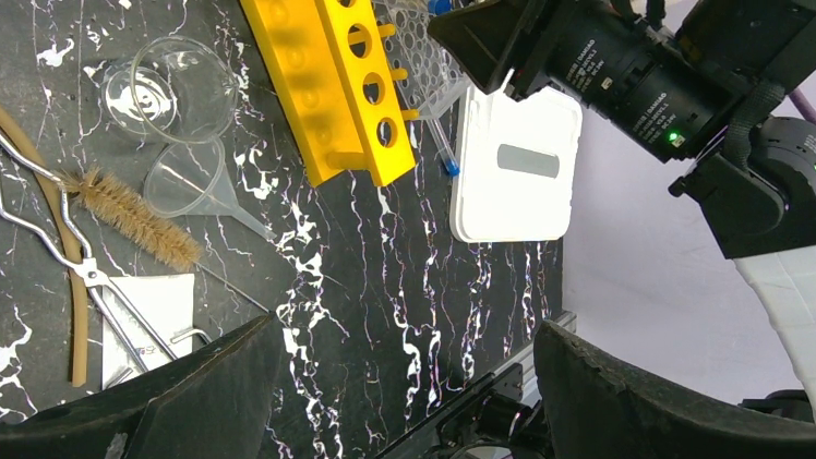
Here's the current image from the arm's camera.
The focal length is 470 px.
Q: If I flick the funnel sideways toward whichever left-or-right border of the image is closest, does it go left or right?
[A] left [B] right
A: A
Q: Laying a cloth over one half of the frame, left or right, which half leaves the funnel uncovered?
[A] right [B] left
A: A
